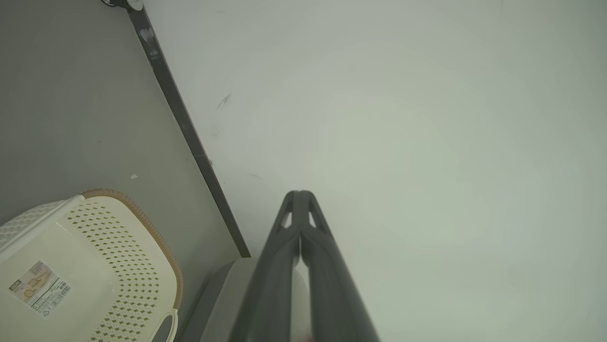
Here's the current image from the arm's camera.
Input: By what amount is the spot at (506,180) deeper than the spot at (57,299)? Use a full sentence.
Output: Behind the spot at (57,299), at a greater camera distance, sits the spot at (506,180), by 32.3 cm.
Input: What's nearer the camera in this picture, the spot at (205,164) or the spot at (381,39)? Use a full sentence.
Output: Of the spot at (205,164) and the spot at (381,39), the shallower in depth is the spot at (381,39).
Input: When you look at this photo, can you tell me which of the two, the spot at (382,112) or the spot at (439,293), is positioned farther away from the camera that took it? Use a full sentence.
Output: Measured from the camera, the farther of the spot at (382,112) and the spot at (439,293) is the spot at (439,293).
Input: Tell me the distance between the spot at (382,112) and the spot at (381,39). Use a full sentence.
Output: The distance of the spot at (382,112) from the spot at (381,39) is about 17.8 cm.
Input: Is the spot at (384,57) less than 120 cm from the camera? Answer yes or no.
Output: Yes.
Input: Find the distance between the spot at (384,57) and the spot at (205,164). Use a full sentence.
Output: The spot at (384,57) and the spot at (205,164) sit about 62.2 cm from each other.
